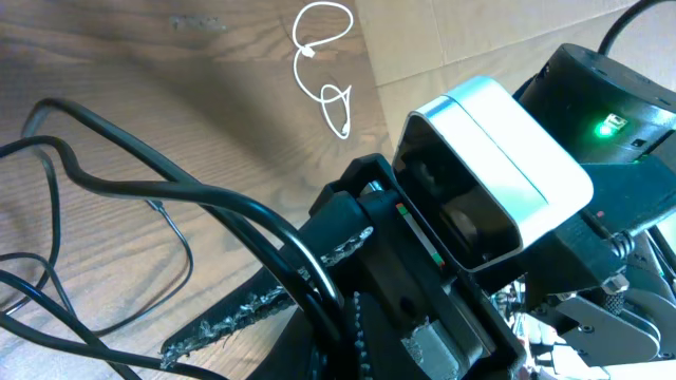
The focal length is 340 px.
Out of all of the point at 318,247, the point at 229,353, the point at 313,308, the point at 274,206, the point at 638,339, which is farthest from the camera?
the point at 274,206

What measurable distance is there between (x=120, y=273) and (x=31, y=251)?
0.218 feet

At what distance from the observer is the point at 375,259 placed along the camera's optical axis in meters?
0.13

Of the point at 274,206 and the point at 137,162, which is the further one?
the point at 274,206

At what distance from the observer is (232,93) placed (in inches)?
17.32

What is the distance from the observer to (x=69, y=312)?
264 mm

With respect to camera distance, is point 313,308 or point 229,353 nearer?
point 313,308

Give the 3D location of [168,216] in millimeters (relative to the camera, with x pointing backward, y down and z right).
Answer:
(-340, 26, -172)

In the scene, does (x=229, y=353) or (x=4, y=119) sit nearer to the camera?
(x=4, y=119)

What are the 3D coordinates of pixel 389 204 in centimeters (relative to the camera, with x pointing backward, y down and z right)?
(-13.6, 0.5, 1.9)

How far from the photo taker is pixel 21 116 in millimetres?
254

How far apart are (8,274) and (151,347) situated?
0.422 ft

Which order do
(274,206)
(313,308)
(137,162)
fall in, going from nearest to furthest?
(313,308) < (137,162) < (274,206)

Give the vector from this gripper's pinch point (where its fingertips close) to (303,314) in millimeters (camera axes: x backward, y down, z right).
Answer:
(19, -6, -7)

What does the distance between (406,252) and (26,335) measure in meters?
0.28

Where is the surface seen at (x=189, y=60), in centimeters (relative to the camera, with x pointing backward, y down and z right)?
(-38.9, -14.8, -17.2)

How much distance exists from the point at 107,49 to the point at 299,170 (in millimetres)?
290

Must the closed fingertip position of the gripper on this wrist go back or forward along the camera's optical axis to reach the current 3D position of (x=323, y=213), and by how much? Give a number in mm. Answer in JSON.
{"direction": "forward", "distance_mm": 32}

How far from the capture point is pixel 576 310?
0.17 meters

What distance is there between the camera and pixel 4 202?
9.48 inches

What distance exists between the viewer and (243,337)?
40.3cm

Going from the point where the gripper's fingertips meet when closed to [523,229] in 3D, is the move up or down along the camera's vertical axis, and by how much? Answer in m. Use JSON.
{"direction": "up", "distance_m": 0.025}

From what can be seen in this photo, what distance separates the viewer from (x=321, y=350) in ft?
0.24

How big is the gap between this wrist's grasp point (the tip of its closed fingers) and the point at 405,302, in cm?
3.8

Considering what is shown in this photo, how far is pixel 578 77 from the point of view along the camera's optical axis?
0.13m

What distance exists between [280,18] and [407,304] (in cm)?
54.4

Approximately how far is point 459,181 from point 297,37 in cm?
56.8
